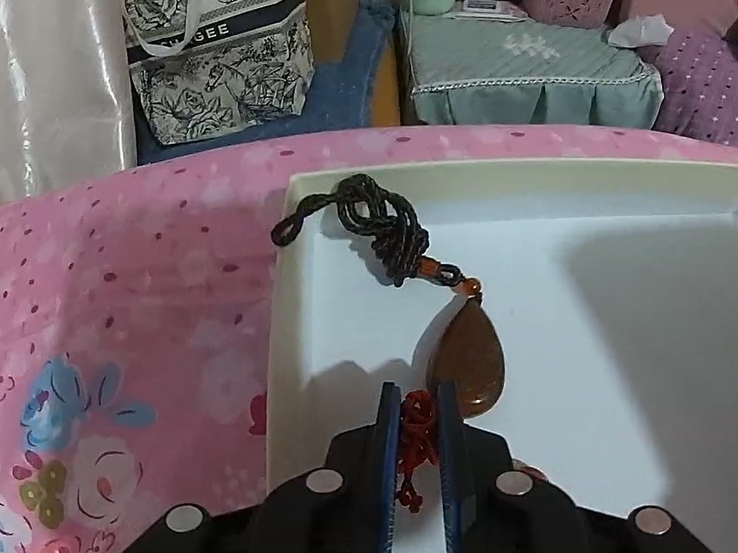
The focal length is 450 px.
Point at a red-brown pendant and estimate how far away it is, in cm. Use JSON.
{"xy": [468, 355], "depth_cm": 14.1}
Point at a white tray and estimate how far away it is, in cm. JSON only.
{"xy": [638, 286], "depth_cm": 16.0}
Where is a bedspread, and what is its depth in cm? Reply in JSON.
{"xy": [71, 379], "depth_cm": 13.1}
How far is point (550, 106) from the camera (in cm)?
71.5
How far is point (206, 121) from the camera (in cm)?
57.9
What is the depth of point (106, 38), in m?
0.31
